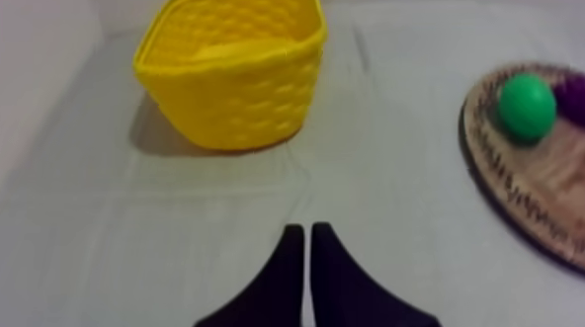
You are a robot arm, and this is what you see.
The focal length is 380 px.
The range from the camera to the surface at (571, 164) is 342 mm.
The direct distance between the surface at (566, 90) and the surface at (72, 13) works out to 801 mm.
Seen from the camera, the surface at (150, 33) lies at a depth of 400 mm.
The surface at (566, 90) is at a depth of 380 mm.
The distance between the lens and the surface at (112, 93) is 536 mm.
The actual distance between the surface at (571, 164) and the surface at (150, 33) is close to 500 mm.
